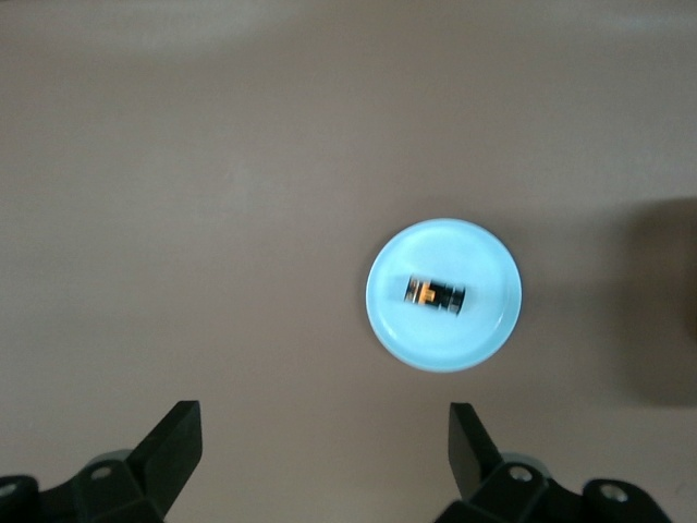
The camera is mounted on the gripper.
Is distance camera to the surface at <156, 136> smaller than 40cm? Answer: No.
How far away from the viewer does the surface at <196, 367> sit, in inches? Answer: 22.4in.
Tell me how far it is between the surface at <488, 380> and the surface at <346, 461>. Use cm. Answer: 21.8cm.
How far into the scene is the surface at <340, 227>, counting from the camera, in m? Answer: 0.527m.
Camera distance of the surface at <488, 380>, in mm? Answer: 537mm.
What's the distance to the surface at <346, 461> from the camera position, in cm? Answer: 56.7cm.
